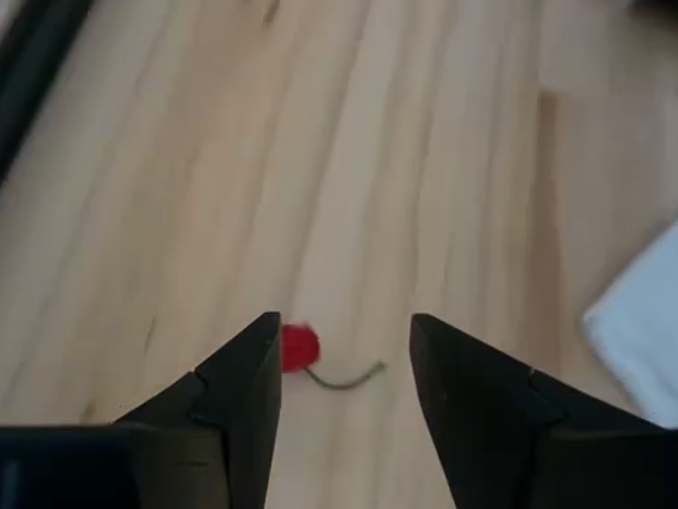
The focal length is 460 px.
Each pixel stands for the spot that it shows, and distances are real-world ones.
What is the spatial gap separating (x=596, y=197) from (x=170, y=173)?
0.790 feet

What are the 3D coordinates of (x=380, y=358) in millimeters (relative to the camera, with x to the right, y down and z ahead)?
(19, 48, 211)

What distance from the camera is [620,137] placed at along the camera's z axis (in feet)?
0.985

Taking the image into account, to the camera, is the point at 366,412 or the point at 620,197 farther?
the point at 620,197

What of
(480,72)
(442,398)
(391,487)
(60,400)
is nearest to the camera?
(442,398)

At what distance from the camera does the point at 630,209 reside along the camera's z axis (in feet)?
0.932

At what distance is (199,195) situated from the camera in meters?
0.208

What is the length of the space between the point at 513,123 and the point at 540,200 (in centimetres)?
4.9

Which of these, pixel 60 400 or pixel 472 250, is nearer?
pixel 60 400

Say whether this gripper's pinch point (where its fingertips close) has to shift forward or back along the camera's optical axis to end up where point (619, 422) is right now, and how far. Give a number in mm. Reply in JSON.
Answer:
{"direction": "back", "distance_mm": 48}

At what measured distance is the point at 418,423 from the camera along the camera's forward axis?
0.681ft

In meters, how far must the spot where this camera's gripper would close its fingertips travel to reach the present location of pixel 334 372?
0.098

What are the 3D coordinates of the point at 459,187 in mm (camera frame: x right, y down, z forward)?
(64, -36, 252)

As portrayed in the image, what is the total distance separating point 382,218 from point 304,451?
0.115 metres

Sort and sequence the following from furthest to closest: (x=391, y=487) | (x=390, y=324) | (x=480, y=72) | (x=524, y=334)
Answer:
(x=480, y=72) > (x=524, y=334) > (x=390, y=324) > (x=391, y=487)

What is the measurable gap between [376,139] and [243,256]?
0.318ft

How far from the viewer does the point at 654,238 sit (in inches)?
11.11

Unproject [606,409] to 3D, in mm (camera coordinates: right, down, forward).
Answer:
(37, 21, 66)

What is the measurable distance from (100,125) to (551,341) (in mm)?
245

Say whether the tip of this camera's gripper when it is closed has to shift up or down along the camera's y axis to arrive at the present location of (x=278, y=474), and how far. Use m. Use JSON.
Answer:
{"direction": "down", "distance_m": 0.070}

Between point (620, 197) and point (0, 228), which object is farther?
point (620, 197)

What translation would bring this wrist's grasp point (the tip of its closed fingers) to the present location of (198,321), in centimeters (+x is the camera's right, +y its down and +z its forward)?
(-6.2, 0.9, 8.2)

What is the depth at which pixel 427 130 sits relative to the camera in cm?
25.7

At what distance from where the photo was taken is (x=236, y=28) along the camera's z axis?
0.240m

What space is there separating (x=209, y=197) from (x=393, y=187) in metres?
0.094

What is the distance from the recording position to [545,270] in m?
0.253

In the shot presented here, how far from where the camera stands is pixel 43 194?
0.187 m
